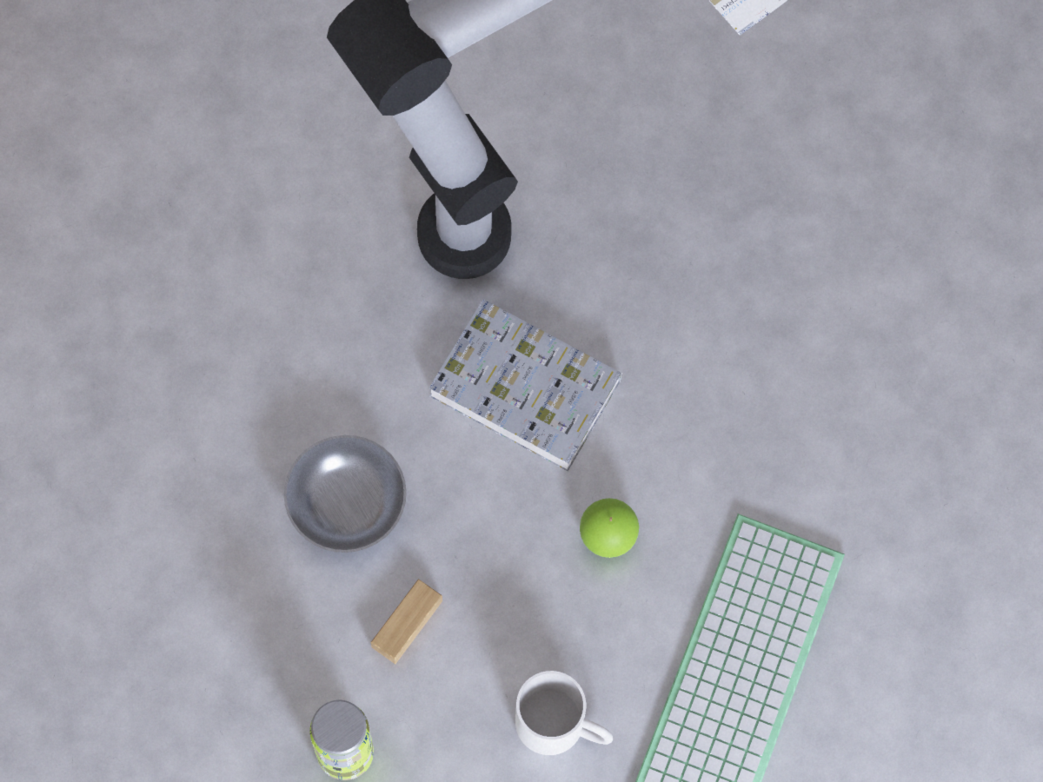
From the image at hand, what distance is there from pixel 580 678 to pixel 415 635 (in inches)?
7.55

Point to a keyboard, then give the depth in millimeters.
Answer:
(742,658), 2931 millimeters

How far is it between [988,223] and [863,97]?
0.714 feet

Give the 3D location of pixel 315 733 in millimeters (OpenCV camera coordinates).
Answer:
(-217, 363, 2763)

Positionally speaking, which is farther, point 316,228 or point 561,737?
point 316,228

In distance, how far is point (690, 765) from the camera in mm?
2894

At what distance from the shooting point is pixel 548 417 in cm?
300.3

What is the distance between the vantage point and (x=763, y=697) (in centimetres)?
291.7

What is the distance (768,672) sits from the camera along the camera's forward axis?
2.926 m

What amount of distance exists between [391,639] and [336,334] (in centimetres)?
38.1

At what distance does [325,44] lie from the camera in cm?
318.3

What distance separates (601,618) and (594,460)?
0.186m

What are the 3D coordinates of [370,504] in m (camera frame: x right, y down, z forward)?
(-0.173, 0.130, 2.994)

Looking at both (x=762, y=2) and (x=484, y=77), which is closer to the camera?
(x=762, y=2)

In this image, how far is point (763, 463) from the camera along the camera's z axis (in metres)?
3.021

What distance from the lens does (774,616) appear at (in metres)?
2.946

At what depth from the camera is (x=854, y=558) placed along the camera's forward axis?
9.800ft

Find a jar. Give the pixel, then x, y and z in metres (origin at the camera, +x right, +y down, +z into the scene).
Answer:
(342, 739), at (-0.190, 0.369, 2.762)
